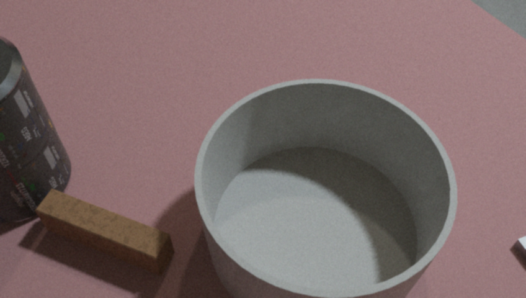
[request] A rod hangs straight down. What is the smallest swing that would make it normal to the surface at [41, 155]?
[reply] approx. 90°
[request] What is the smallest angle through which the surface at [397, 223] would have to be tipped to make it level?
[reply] approx. 0°
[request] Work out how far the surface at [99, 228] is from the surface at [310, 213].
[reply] approx. 13.8 centimeters
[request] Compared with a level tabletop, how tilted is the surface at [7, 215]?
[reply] approx. 90°
